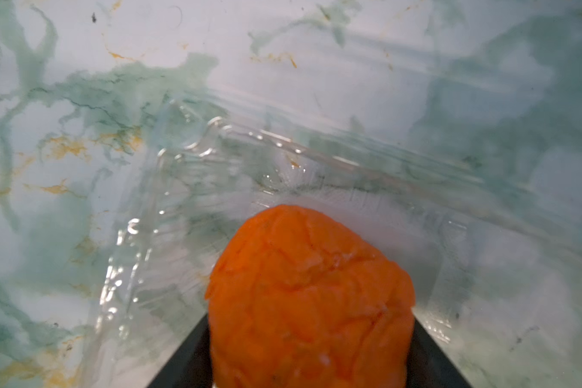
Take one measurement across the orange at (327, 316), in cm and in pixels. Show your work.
Actual size ≈ 5.8 cm
Endpoints: (209, 316), (413, 316)
Size in the image = 413 - 209 = 204 px
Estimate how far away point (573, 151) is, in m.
0.113
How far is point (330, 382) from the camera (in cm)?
6.9
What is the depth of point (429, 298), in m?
0.124
